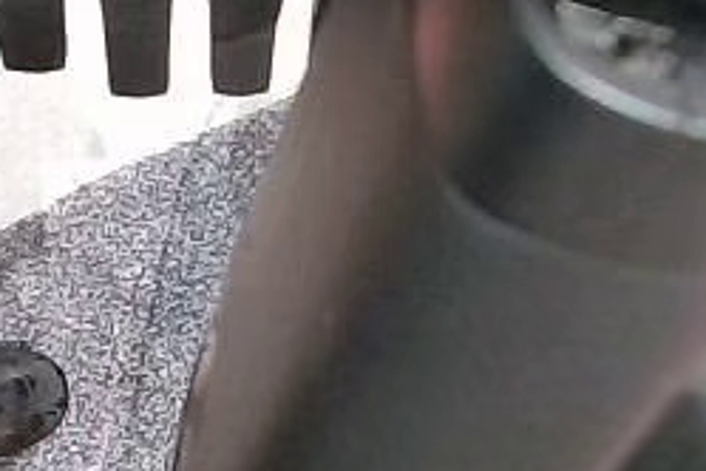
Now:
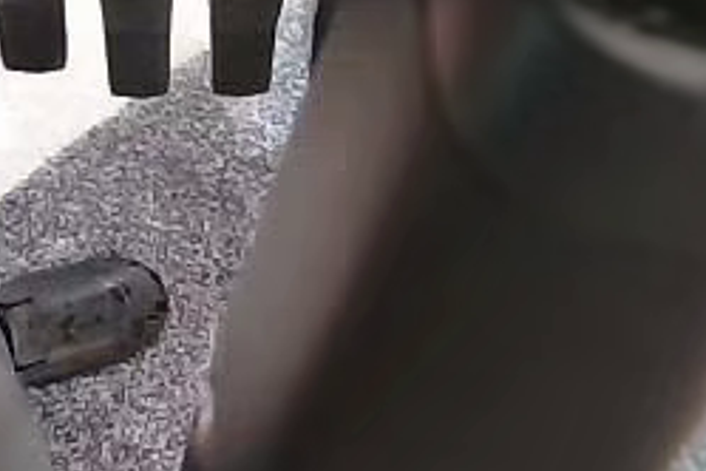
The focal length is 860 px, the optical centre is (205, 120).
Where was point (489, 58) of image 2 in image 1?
on the gripper
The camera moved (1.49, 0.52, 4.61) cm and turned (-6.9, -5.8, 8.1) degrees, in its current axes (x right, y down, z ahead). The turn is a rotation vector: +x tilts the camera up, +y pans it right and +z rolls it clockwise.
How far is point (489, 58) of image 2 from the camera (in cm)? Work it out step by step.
Same point in image 1: it moves with the camera, so can't triangulate
Depth by eye ≈ 6.4 cm
